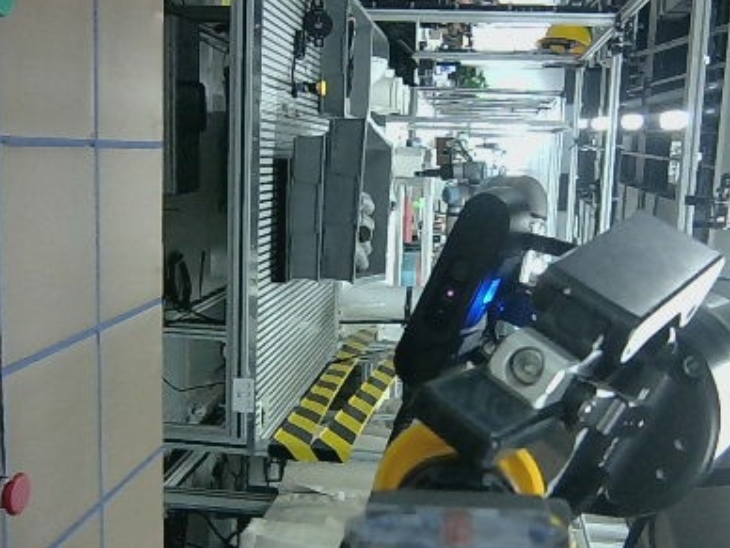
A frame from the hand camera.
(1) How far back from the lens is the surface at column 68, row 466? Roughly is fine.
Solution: 1073 mm.
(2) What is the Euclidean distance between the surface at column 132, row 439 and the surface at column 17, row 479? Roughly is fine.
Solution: 475 mm.
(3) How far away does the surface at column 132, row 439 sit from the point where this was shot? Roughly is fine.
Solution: 1273 mm.
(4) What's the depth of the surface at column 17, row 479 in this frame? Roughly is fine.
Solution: 801 mm.
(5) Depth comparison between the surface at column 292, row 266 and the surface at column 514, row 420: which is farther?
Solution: The surface at column 292, row 266.
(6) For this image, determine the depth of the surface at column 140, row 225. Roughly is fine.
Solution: 1258 mm.
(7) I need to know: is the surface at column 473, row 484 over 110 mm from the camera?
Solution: Yes.
